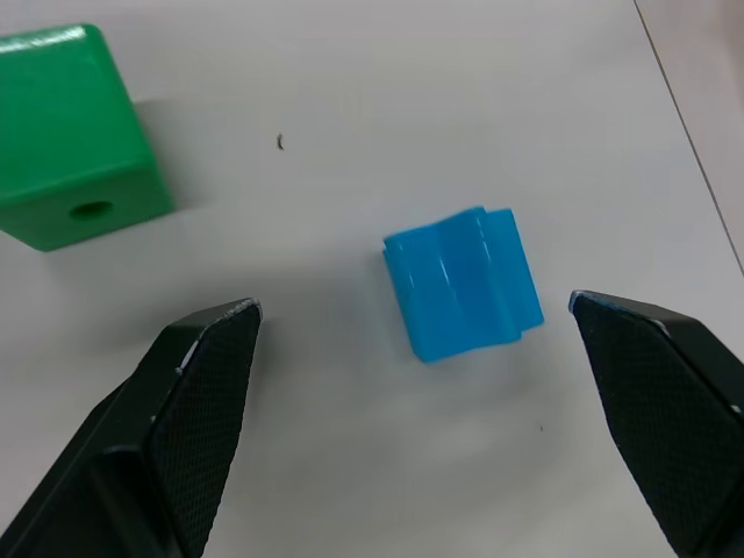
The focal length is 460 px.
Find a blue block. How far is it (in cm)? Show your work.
Position in the image: (462, 284)
Opposite edges: (399, 303), (528, 264)
Apparent span = sqrt((528 - 399)^2 + (303 - 264)^2) = 135 px
Physical span ≈ 3.2 cm
Distance = focal length * physical span / apparent span = 460 * 3.2 / 135 = 10.9 cm
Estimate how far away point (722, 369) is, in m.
0.064
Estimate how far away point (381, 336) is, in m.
0.115
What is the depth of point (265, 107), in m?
0.119
